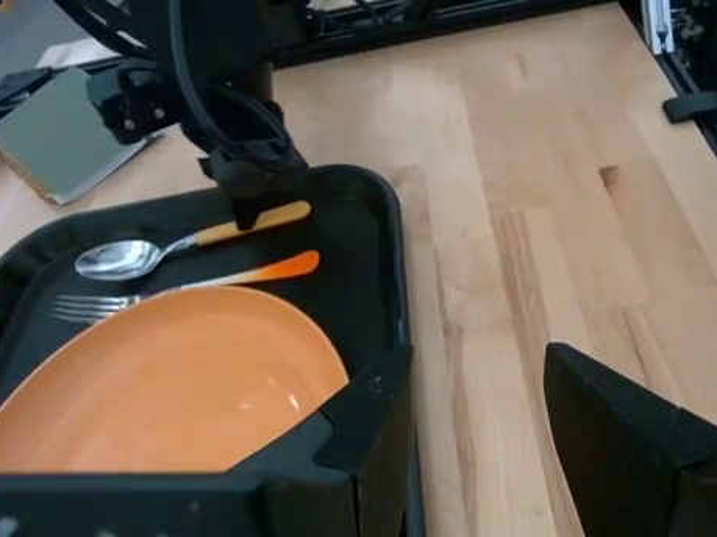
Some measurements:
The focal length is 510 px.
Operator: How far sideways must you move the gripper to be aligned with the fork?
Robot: Left: 299 millimeters.
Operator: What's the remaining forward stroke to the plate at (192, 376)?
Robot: Approx. 205 millimeters.
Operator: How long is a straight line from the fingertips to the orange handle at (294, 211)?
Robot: Approx. 349 millimeters.
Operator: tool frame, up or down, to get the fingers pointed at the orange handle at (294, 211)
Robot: Down.
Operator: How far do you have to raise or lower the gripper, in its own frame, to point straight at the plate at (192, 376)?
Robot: Down: 121 millimeters.
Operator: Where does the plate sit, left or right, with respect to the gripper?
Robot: Left.
